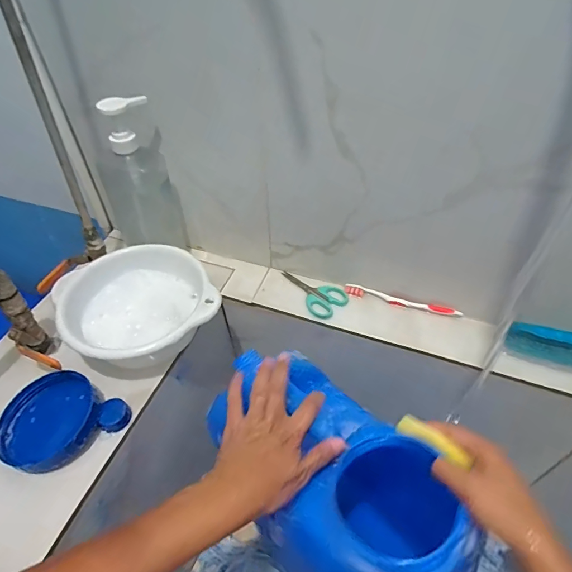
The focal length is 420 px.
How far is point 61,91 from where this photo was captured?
0.644m

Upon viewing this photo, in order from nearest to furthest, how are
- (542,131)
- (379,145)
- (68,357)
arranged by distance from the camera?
(542,131)
(379,145)
(68,357)

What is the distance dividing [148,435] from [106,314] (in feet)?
0.595

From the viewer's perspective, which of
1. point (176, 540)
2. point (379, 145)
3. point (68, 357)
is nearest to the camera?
point (176, 540)

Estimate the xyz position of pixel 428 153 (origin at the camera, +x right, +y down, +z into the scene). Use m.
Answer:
(0.172, -0.159, 0.503)

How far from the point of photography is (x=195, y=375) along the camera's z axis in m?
0.638

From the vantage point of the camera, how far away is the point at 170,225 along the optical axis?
0.700 metres

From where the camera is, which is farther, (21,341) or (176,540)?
(21,341)

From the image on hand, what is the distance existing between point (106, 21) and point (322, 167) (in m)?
0.326

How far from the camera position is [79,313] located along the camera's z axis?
1.934ft

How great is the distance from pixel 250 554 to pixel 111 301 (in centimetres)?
51.1

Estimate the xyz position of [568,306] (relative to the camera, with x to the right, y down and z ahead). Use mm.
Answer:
(367, 26, 543)

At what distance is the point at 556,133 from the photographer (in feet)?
1.399

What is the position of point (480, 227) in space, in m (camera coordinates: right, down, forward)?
(0.239, -0.072, 0.514)

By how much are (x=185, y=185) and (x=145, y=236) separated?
105 millimetres

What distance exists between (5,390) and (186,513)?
0.394 m

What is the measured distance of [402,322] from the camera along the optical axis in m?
0.630

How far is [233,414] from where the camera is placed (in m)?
0.418

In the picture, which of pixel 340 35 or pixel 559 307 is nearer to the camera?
pixel 340 35

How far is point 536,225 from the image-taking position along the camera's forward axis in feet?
1.574

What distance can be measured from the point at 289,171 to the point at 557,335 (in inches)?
16.65

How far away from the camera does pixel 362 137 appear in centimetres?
51.4

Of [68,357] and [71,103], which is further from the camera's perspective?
[71,103]
